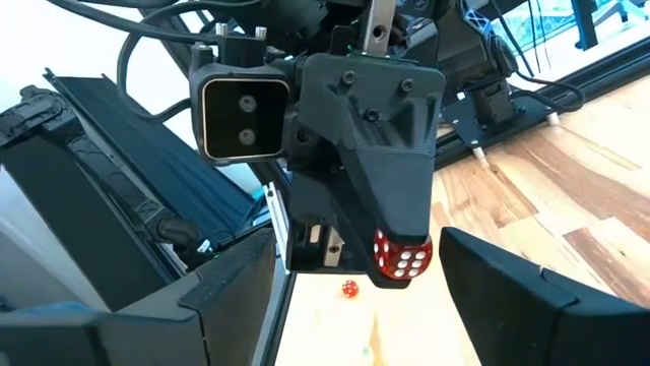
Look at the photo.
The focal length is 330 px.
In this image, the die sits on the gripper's right.
